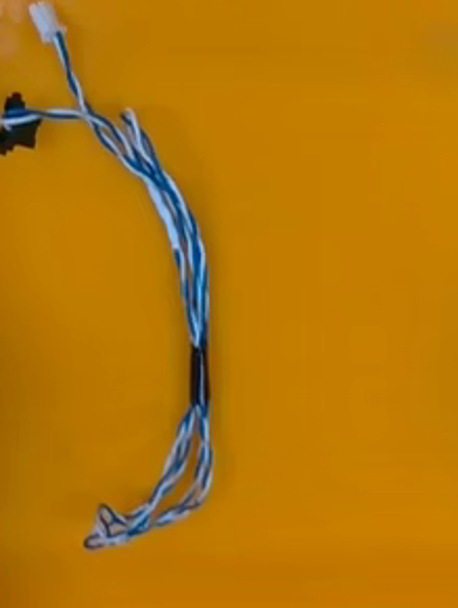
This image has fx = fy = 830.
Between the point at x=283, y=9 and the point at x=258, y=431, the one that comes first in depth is the point at x=283, y=9.
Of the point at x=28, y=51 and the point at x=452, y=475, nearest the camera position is the point at x=28, y=51.
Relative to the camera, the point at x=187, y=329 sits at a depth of two hundred thirty-one millimetres.
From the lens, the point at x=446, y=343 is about two hundred twenty-nine millimetres away.
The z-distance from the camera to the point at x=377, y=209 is two hundred fourteen millimetres.
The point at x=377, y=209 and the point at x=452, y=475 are eighty-eight millimetres apart.
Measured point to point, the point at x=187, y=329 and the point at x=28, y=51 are eighty-two millimetres apart.
